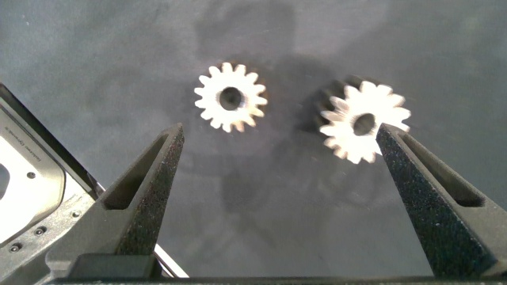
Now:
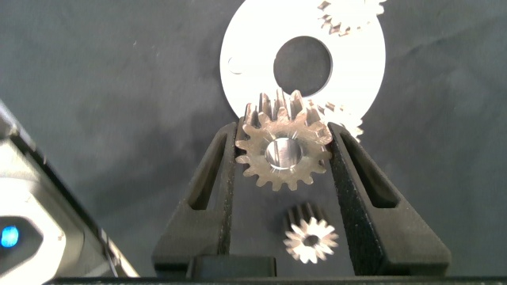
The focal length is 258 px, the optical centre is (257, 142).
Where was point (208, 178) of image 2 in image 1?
on the gripper
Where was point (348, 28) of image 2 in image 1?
out of view
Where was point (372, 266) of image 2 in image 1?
on the gripper
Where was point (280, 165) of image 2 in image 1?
moved
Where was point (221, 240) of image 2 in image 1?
on the gripper
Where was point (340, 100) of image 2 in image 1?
out of view
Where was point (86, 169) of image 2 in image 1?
[18, 51]
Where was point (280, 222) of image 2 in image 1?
[311, 114]
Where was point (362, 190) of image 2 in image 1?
on the gripper
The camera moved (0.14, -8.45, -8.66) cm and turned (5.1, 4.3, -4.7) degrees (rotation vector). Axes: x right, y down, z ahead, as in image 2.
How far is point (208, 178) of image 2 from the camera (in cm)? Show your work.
In image 1: it moves with the camera, so can't triangulate
Depth by eye ≈ 8.8 cm
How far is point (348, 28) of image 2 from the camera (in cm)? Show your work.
In image 1: out of view, so can't triangulate
Depth by eye ≈ 18.0 cm
